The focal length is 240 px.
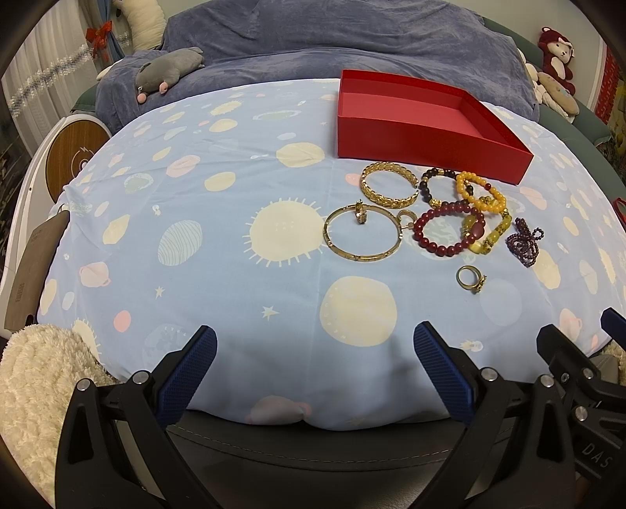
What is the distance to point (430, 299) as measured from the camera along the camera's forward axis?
150mm

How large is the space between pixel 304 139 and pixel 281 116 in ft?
0.308

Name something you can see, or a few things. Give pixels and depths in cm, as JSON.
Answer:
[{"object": "patterned sheet", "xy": [234, 274], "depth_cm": 16.9}]

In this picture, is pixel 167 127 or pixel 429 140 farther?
pixel 167 127

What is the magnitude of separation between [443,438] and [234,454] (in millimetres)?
125

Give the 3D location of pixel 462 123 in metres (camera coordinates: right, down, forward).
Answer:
(0.258, -0.227, 0.311)

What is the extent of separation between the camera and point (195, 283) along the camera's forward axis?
16.5 centimetres

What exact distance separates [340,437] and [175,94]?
1205mm

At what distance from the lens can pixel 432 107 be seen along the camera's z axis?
0.342 metres

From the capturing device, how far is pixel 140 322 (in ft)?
0.479

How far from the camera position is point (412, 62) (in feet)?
2.505

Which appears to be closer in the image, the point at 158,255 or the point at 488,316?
the point at 488,316

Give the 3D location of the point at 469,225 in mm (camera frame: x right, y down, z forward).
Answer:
(137, -26, 178)

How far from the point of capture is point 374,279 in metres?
0.161

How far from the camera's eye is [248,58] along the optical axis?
3.104ft

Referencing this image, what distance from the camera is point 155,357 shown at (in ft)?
0.431

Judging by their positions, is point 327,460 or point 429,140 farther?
point 429,140

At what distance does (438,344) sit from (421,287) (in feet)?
0.245
